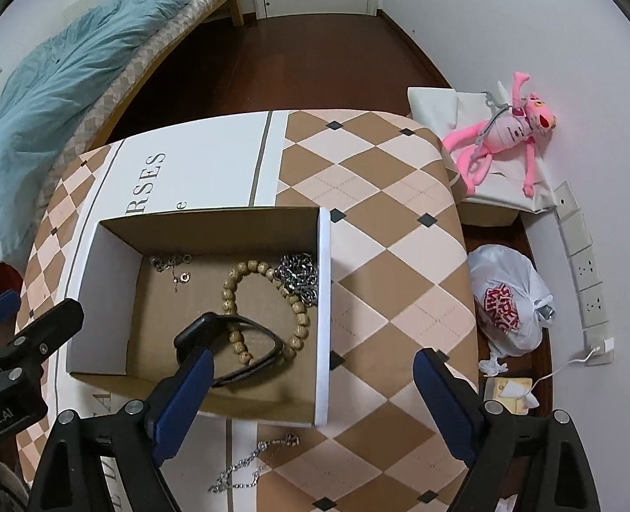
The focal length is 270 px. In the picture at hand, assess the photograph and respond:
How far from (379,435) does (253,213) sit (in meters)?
0.178

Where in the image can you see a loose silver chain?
(253,461)

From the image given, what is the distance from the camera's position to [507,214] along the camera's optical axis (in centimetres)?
58.6

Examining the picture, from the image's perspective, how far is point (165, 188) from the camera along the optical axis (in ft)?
0.834

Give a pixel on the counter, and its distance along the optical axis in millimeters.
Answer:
(385, 162), 256 millimeters

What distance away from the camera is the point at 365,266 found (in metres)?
0.214

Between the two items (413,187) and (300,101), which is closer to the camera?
(413,187)

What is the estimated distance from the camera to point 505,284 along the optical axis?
49.3cm

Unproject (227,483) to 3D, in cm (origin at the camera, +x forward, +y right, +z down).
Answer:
(14.7, -6.9, 17.6)

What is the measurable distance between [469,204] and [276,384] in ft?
1.944

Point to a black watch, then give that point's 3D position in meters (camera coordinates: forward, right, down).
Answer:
[227,343], at (0.189, -0.066, 0.065)

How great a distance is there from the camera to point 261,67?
3.624 feet

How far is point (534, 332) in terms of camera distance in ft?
1.507

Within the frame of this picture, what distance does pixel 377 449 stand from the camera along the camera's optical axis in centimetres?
15.8

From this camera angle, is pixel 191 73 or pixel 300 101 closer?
pixel 300 101

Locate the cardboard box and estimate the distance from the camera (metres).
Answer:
(325, 312), 0.130 metres

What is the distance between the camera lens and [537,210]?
532 mm

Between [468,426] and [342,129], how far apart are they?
0.289 m

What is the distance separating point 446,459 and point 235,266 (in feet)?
0.771

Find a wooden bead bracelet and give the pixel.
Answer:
[262,303]

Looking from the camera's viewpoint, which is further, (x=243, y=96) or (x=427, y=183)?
(x=243, y=96)

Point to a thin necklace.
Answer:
[174, 266]

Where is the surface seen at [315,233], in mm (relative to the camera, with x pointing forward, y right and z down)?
(180, 0, -15)
